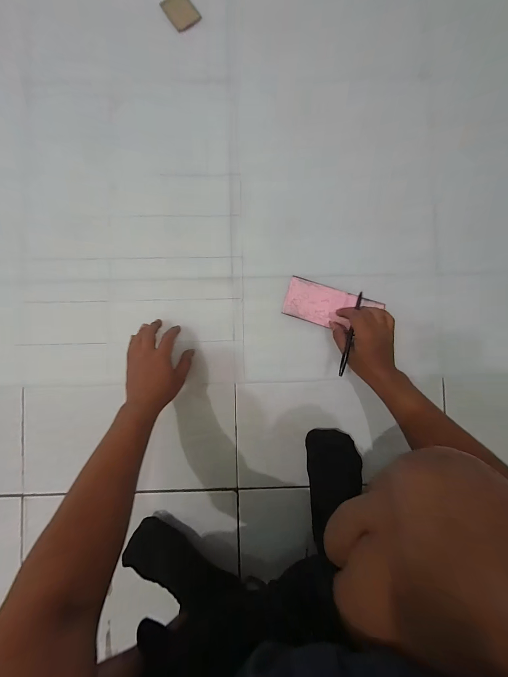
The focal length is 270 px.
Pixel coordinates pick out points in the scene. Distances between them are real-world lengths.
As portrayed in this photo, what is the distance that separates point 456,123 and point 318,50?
364mm

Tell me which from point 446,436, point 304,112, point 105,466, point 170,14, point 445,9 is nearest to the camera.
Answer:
point 105,466

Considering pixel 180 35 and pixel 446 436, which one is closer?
pixel 446 436

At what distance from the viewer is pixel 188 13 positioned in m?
0.548

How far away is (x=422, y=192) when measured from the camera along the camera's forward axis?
21.27 inches

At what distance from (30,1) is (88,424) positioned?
0.830m

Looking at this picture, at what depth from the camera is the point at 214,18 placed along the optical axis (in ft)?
1.791

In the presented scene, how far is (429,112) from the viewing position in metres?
0.513

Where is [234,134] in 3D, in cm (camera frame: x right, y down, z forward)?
(-3.8, -40.7, 54.0)

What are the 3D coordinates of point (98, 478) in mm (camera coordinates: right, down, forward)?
(-179, 162, 316)

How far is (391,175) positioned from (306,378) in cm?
48.2

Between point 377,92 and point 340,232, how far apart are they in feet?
0.932

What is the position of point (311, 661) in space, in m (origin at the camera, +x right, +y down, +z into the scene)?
(0.040, 0.225, 0.190)

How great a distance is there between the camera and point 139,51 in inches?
21.20

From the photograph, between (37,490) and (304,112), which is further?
(304,112)

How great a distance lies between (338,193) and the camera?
0.689 metres

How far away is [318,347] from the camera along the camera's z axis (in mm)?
526

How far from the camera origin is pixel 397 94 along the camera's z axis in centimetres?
55.0

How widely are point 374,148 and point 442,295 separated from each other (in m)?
0.370

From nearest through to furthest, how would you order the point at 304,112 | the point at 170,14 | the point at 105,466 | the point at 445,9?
the point at 105,466 → the point at 445,9 → the point at 170,14 → the point at 304,112

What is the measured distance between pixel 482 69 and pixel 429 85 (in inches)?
3.70

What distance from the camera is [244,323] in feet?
1.703

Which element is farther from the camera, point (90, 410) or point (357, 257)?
point (357, 257)
